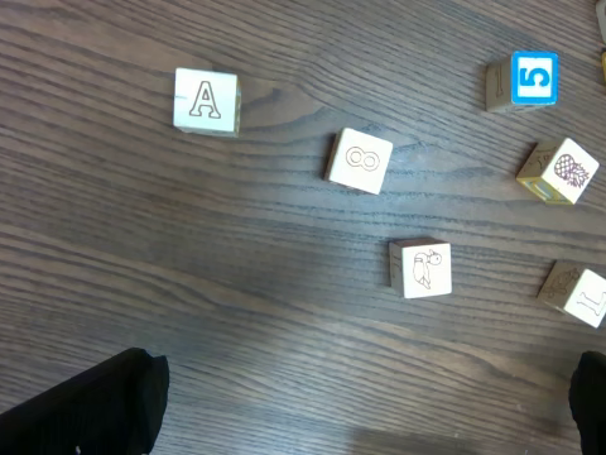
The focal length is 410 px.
Q: If the owl cube at (559, 169) drifted to the left in the image, would it gain clearance from the white-faced cube at (208, 90)?
A: No
Q: If the photo is revealed on screen with an upward wipe, which of the white-faced cube at (208, 90) or the owl cube at (559, 169) shows up first?
A: The owl cube
Q: If the white-faced cube at (208, 90) slid steadily leftward across the picture while the owl cube at (559, 169) stayed put, would their side-to-side gap shrink at first?
A: No
